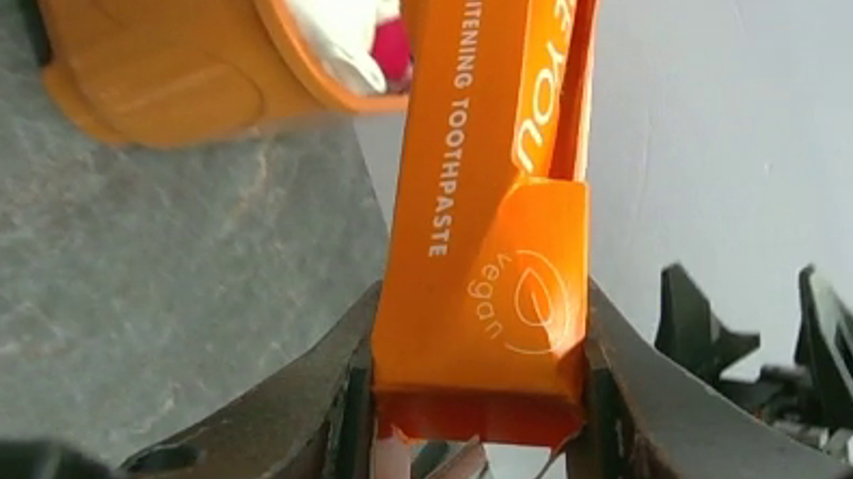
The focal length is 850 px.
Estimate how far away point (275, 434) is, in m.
0.080
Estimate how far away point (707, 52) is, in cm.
77.8
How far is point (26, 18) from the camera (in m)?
0.480
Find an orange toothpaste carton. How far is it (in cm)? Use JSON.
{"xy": [482, 309], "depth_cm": 11.0}
